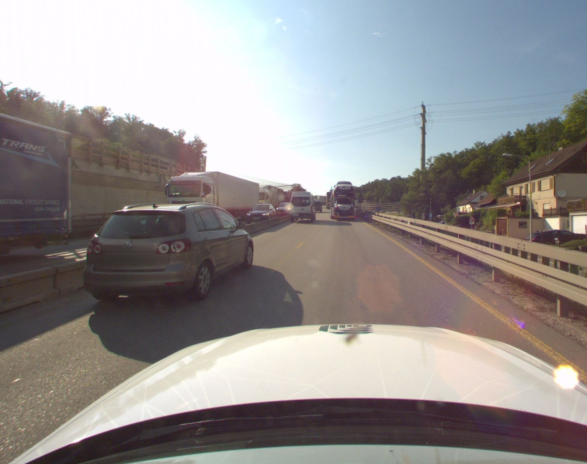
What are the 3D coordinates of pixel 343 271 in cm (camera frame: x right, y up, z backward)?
(117, -86, -732)

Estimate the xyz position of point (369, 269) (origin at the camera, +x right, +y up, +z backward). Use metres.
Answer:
(1.79, -0.84, -7.39)

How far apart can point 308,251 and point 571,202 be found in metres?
30.4

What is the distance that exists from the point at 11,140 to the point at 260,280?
8258mm

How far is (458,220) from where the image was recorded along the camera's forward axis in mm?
47537

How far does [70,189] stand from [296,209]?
1697 cm

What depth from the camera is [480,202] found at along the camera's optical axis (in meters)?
57.1

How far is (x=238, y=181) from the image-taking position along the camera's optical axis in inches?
1184

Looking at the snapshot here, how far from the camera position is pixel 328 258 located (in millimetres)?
9223

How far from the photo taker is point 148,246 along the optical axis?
461 cm

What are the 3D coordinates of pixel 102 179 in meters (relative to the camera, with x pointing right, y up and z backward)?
(-12.57, 3.61, -23.84)

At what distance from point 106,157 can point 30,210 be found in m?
14.5

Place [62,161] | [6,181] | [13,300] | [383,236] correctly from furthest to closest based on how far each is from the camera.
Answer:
[383,236]
[62,161]
[6,181]
[13,300]

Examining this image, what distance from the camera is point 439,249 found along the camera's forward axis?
9969mm

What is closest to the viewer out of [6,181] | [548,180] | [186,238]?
[186,238]

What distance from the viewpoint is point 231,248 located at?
6.84 meters

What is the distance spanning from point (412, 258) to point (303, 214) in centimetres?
1869

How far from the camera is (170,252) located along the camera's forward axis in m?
4.81

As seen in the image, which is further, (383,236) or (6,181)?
(383,236)

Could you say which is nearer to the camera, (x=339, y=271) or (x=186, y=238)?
(x=186, y=238)

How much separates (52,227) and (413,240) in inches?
494

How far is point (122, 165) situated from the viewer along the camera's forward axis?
2533 cm

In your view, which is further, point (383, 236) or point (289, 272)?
point (383, 236)
